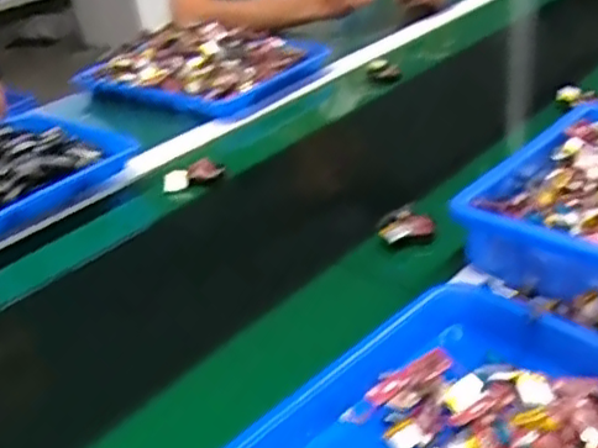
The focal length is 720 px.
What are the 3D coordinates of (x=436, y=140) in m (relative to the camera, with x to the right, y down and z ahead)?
(0.267, -0.163, 1.398)

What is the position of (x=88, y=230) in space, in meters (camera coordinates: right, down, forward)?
(-0.235, 0.007, 0.811)

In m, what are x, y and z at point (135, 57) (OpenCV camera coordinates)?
(-0.235, -0.239, 1.044)

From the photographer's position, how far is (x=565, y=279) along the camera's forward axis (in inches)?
20.46

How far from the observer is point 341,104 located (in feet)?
5.346

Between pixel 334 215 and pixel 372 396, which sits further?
pixel 334 215

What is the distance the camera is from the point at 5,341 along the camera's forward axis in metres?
0.992

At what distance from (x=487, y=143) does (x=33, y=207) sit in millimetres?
966

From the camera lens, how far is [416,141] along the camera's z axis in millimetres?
1410

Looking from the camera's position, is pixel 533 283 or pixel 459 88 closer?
pixel 533 283

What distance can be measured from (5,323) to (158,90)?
37.6 cm

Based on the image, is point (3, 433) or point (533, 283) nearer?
point (533, 283)

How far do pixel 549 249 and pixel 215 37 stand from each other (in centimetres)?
64.1

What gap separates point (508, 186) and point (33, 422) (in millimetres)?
778

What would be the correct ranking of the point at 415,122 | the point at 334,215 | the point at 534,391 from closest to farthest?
the point at 534,391, the point at 415,122, the point at 334,215

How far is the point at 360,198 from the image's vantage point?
4.940ft

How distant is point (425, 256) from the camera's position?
0.604 m

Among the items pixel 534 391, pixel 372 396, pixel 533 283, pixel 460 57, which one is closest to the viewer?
pixel 534 391

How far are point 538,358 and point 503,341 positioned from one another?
2.5 centimetres

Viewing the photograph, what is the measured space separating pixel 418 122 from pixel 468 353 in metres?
0.922

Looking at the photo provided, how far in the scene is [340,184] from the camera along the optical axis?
1.483 m

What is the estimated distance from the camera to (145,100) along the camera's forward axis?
3.162 feet

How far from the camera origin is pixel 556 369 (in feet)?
1.542
